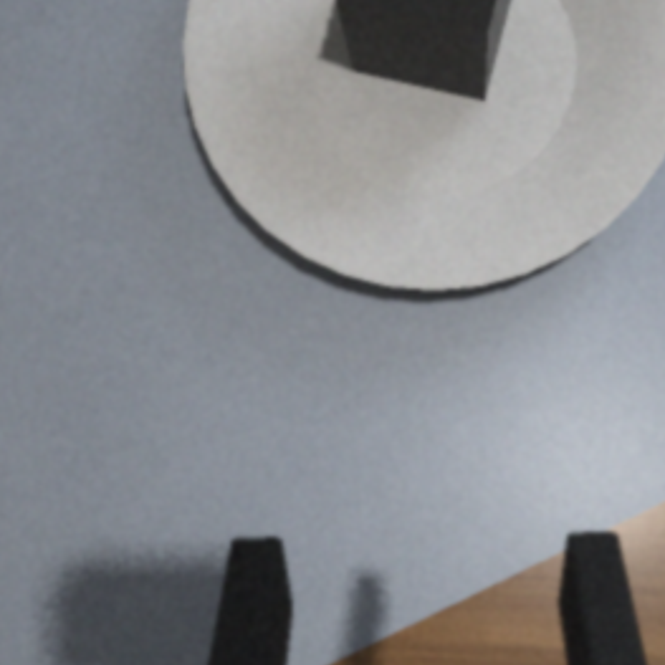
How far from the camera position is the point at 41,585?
1.201 ft

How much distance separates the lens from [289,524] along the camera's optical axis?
1.172 feet

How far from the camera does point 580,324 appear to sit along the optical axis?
0.36 meters

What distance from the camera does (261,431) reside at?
0.37m

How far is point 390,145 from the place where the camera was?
37.7 centimetres

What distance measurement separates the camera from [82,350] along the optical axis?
38.2cm

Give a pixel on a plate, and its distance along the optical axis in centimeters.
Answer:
(420, 147), 37.5 centimeters

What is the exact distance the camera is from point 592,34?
0.37m

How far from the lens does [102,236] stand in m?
0.39

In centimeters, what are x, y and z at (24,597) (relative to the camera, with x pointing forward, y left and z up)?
(36.6, 11.8, -10.3)
